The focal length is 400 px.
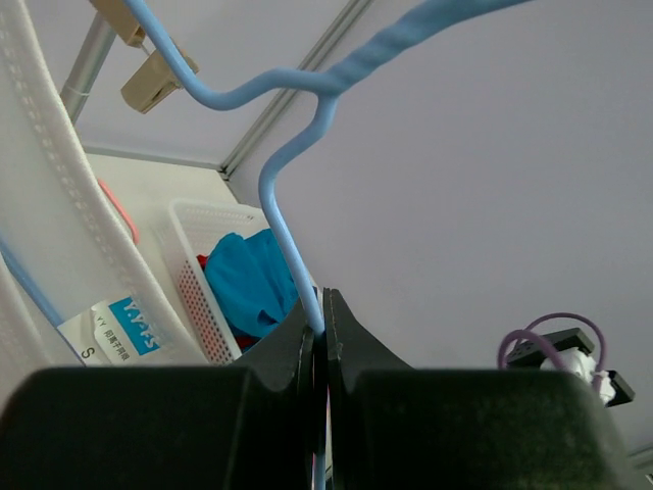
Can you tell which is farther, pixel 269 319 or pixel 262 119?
pixel 262 119

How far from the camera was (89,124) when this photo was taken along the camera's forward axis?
731 millimetres

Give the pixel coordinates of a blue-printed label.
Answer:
(120, 327)

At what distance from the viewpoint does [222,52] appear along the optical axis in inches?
30.56

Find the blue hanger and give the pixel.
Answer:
[273, 204]

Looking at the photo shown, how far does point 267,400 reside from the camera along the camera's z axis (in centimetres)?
4.1

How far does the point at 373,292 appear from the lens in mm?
906

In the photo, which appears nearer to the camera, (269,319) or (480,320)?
(269,319)

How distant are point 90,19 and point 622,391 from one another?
2.826 feet

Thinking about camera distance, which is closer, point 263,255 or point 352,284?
point 263,255

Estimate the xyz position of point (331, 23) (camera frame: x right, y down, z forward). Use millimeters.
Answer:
(7, -502, 882)

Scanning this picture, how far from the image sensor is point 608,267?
0.679 m

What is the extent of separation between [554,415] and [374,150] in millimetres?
886

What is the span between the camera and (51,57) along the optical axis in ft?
1.964

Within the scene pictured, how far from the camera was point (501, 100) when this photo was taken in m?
0.746

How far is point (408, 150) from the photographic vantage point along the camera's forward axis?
0.844 metres

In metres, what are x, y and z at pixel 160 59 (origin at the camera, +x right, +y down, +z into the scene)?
(-0.111, -0.126, 0.262)

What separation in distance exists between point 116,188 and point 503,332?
0.787 meters

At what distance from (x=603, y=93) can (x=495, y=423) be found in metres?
0.827
